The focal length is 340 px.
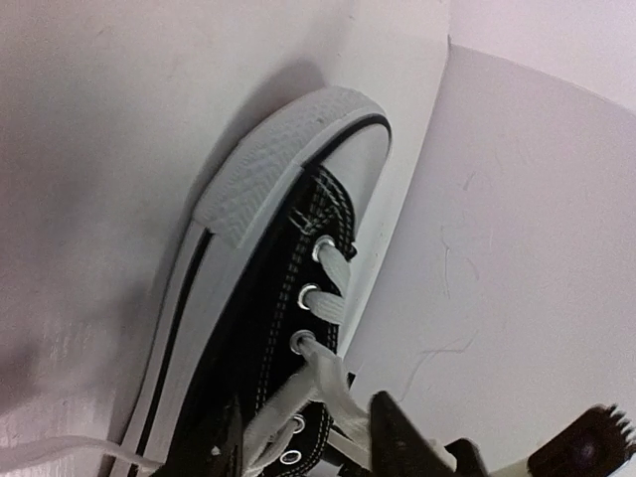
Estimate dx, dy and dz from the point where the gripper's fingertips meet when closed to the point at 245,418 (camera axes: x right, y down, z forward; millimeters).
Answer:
(-22, 12, 10)

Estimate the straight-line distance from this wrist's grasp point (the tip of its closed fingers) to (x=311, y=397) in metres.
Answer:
0.02

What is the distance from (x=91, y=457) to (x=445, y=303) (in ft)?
2.00

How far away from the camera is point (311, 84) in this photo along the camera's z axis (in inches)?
5.72

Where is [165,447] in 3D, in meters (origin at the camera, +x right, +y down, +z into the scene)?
(-0.047, 0.070, 0.088)

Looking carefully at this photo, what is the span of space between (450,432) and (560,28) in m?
0.82

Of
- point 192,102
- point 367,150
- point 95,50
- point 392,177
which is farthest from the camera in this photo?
point 392,177

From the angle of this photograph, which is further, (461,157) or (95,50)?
(461,157)

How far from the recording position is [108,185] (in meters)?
0.07

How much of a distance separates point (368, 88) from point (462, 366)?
1.856ft

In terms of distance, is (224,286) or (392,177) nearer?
(224,286)

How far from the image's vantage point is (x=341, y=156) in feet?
0.36

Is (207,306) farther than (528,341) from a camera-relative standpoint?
No

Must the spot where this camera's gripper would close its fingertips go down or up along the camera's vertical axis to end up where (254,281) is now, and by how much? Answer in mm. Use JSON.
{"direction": "up", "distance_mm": 38}

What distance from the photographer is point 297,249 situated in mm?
105

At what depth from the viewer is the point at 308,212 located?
10.3 cm

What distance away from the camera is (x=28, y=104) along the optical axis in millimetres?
45

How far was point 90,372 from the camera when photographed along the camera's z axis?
7.9 cm

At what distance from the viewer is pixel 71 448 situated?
0.07 meters

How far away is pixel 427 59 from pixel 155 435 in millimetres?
480

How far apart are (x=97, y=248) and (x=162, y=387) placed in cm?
5.2

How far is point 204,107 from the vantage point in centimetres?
9.2

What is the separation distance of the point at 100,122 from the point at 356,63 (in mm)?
161

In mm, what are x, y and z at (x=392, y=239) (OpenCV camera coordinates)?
(155, 14, 625)

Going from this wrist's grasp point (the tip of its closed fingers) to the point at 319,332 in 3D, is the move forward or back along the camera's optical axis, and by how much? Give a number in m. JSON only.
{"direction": "forward", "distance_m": 0.023}

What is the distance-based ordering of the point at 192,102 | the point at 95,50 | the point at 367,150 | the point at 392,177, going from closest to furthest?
the point at 95,50, the point at 192,102, the point at 367,150, the point at 392,177

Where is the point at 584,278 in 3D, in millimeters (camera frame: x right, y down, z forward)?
(549, 92, 516)
